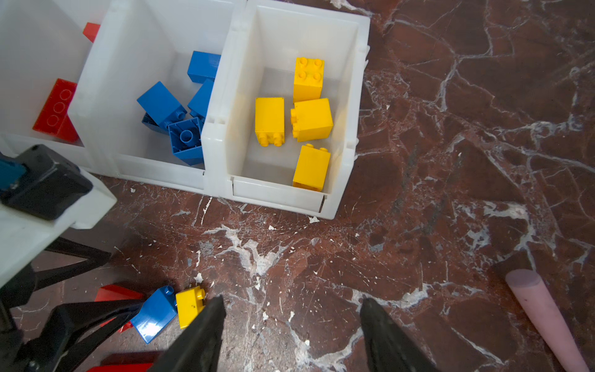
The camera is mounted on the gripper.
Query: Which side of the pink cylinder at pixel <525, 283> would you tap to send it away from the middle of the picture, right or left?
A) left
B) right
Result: A
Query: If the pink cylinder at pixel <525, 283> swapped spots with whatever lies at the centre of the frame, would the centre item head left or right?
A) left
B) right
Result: B
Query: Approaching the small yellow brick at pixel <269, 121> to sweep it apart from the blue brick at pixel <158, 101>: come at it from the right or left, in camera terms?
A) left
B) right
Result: A
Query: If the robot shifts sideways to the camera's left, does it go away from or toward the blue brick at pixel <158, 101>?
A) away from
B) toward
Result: B
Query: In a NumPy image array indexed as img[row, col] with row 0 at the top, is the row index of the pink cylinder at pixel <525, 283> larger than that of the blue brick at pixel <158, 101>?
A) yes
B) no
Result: A
